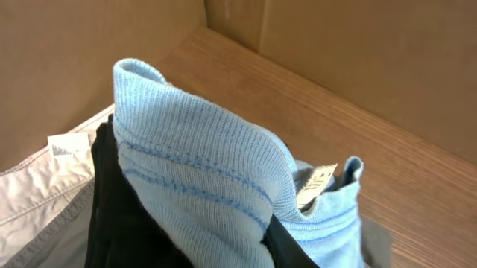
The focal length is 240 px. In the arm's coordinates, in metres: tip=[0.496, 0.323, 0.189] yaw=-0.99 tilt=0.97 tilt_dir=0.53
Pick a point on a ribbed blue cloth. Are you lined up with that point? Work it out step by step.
Ribbed blue cloth: at (209, 167)
Going straight down, the gripper lands at: (224, 252)
Error right in the picture ≈ -0.010 m
Error up in the picture ≈ 0.010 m
Picture right, in the arm's axes = (cos(yaw), sin(yaw)) = (cos(-0.99), sin(-0.99)) = (0.549, -0.836)
Picture up, in the arm's axes = (-sin(yaw), cos(yaw)) = (0.836, 0.549)
Move = error right × picture right + error up × picture up = -0.010 × (0.549, -0.836) + 0.010 × (0.836, 0.549) = (0.003, 0.014) m
New position = tip + move = (0.496, 0.323) + (0.003, 0.014) = (0.499, 0.337) m
Length of the move = √(0.003² + 0.014²) = 0.014 m
Lined up (within 0.02 m)? 0.014 < 0.02, so yes
